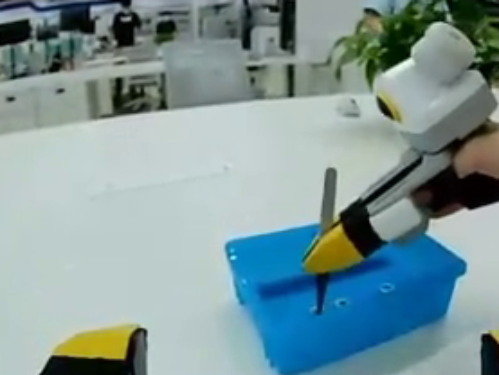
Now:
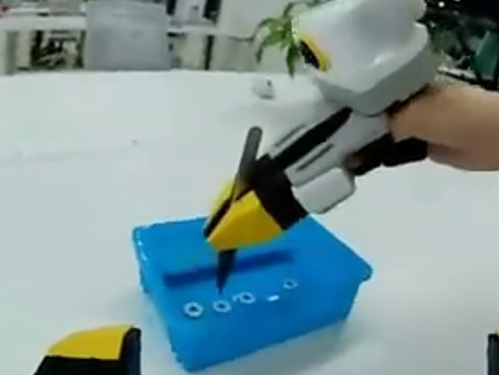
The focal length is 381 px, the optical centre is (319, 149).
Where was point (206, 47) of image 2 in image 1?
[287, 76]
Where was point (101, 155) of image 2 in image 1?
[192, 183]
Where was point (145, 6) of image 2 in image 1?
[220, 43]
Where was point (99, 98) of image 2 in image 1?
[186, 132]
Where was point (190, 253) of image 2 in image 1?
[284, 265]
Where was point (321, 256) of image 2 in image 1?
[417, 258]
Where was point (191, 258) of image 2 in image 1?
[287, 269]
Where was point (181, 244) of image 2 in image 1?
[275, 255]
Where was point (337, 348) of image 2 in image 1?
[436, 346]
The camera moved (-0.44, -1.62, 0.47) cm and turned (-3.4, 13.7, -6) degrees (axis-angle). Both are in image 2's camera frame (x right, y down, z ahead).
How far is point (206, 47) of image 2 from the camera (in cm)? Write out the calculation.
Match in image 1: (287, 76)
Lens distortion: too large to triangulate
Estimated depth ≈ 364.9 cm
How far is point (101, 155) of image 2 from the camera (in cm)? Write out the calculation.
Match in image 1: (192, 183)
Lens distortion: too large to triangulate
Estimated depth ≈ 49.1 cm
